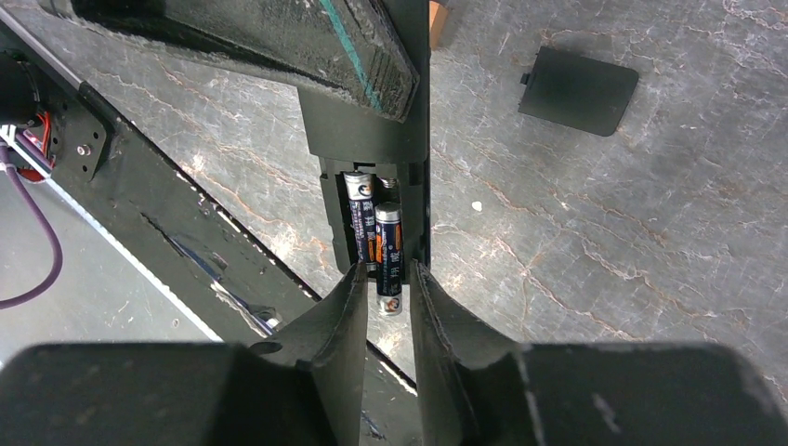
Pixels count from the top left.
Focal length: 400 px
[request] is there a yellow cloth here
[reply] No
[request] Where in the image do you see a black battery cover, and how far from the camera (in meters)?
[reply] (578, 90), 0.230 metres
